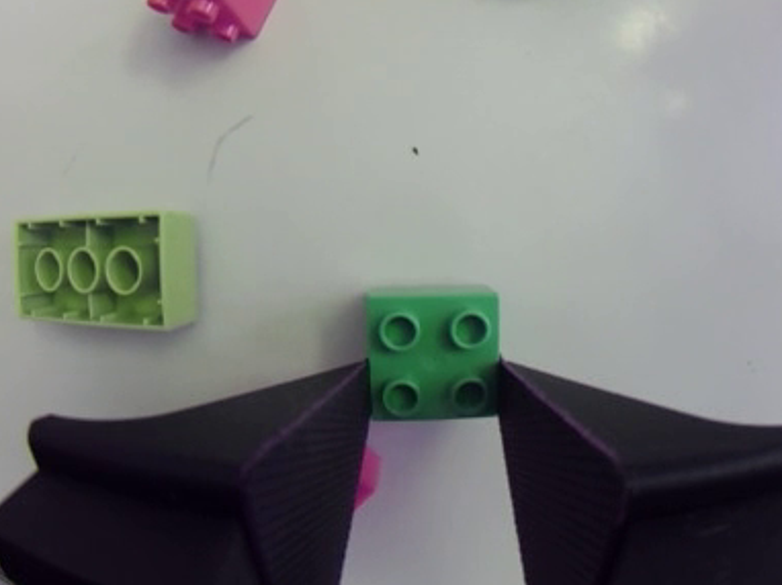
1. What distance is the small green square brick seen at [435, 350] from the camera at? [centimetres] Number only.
10.7
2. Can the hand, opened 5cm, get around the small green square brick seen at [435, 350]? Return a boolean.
true
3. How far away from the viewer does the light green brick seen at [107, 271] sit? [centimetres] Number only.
10.5
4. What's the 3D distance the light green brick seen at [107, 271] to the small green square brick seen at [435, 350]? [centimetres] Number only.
9.1
